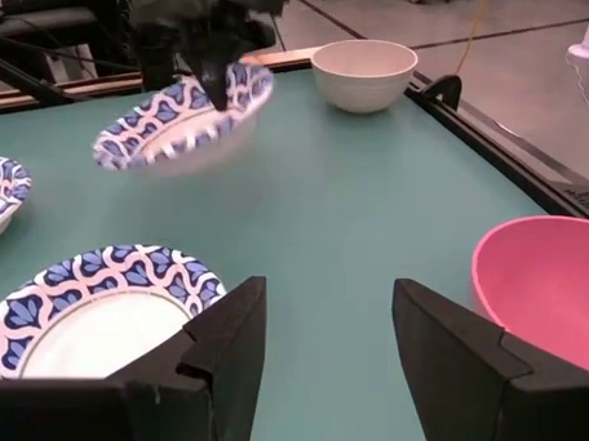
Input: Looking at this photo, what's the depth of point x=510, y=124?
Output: 295.3 cm
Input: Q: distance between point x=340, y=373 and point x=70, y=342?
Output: 20.4 cm
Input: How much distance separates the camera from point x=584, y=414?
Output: 4.5 cm
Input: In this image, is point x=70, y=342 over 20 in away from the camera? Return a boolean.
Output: False
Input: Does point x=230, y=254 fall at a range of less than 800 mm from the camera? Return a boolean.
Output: True
